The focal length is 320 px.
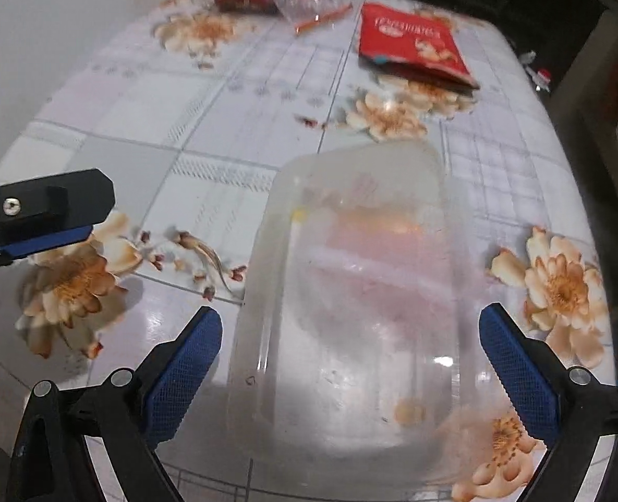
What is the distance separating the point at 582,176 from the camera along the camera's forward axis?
84.8 centimetres

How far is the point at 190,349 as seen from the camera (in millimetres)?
92

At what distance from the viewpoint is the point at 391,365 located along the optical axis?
0.531 feet

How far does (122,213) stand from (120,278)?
4.6cm

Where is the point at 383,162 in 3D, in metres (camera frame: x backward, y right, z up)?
(-0.228, 0.055, 0.065)

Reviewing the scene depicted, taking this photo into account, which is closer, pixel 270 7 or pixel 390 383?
pixel 390 383

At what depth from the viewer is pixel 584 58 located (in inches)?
22.29

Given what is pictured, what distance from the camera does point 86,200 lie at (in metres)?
0.09

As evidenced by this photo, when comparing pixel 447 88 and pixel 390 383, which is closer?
pixel 390 383

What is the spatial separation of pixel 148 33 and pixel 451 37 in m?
0.42

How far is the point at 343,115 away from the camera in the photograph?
25.1 cm

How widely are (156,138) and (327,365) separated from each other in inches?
8.07

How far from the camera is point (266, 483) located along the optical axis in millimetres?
131

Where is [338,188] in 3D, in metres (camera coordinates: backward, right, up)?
(-0.213, 0.019, 0.042)

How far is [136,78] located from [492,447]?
41.5 cm

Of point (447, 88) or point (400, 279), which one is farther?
point (447, 88)

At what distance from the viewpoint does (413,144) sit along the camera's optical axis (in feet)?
0.80
